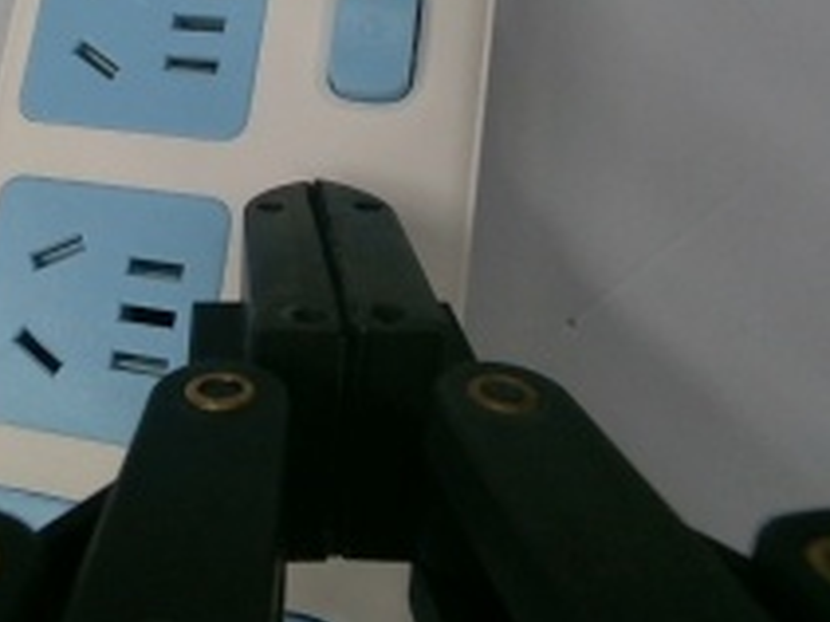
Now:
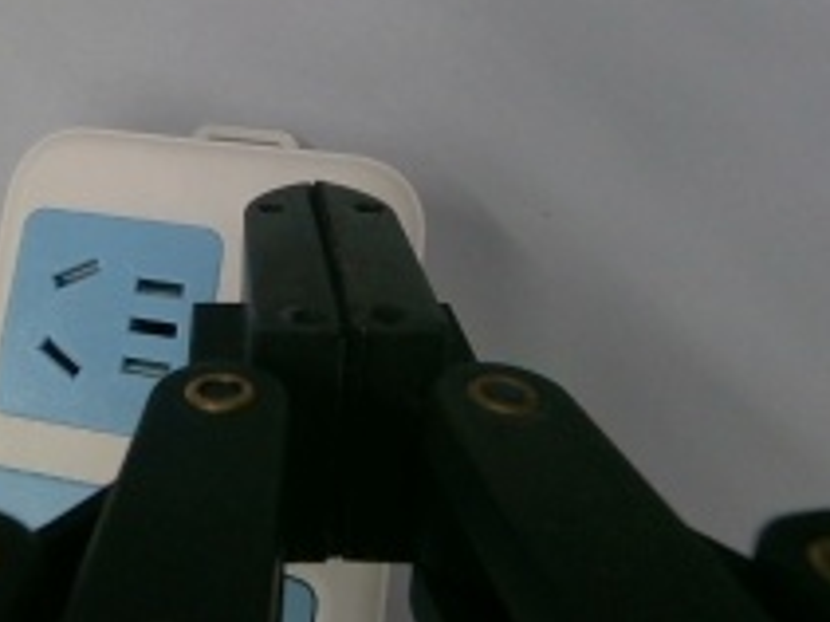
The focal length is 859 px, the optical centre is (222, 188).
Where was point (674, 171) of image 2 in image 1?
out of view
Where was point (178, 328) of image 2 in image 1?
[232, 27]
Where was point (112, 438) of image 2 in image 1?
[157, 145]
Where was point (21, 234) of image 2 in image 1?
out of view
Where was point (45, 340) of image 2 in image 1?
[81, 47]
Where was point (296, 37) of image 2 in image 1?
out of view
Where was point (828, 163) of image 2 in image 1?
out of view
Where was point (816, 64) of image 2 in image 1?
out of view
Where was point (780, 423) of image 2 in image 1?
out of view
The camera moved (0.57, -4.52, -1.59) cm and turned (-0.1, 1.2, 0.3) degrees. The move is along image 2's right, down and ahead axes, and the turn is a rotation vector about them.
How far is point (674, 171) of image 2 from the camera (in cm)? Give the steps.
Same point in image 1: out of view, so can't triangulate
Depth by eye: about 15.7 cm
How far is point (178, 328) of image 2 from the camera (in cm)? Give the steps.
Same point in image 1: (232, 27)
Lens distortion: small
With the camera's turn undone = (232, 27) rotated by (0.1, -1.2, -0.3) degrees = (213, 25)
Parallax in y = 25 - 328 = -303 px
Pixels from centre = 25 - 188 = -163 px
Depth = (focal length * move down - pixels from centre * move ahead) / parallax = (859 * (-4.52) - (-163) * (-1.59)) / (-303) = (-3882.68 - 259.17) / (-303) = -4141.85 / (-303) = 13.7 cm
